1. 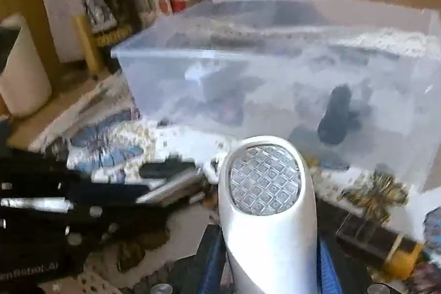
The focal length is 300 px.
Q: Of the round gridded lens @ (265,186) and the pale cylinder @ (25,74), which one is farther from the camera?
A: The pale cylinder
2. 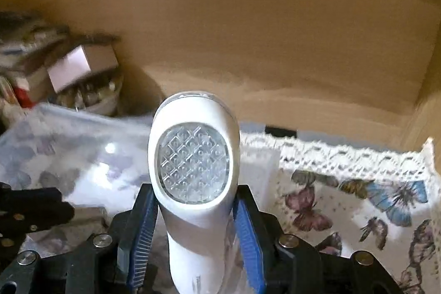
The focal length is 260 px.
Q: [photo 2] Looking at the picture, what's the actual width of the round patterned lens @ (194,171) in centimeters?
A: About 2.8 centimeters
